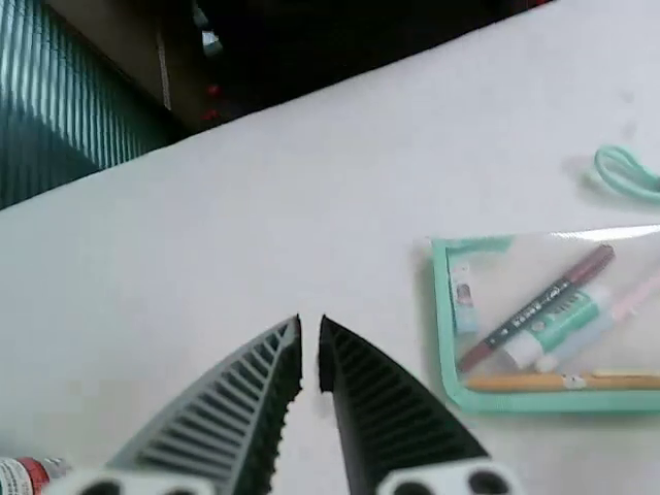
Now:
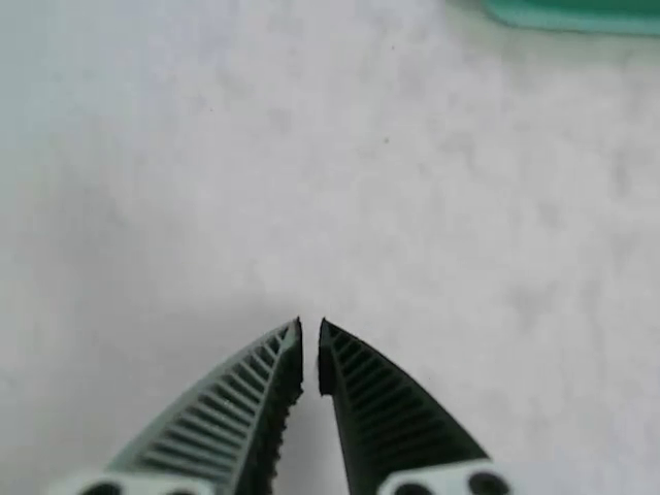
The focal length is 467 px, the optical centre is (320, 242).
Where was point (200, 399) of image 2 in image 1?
on the gripper
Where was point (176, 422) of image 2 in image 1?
on the gripper
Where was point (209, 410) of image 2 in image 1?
on the gripper
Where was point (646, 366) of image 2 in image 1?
out of view
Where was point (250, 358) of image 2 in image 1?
on the gripper
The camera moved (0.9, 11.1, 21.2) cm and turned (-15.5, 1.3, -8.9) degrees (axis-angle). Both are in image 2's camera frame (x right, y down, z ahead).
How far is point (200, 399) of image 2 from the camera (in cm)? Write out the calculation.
In image 1: it moves with the camera, so can't triangulate
Estimated depth ≈ 10.2 cm
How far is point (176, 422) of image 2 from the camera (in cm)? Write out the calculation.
In image 1: it moves with the camera, so can't triangulate
Estimated depth ≈ 9.6 cm
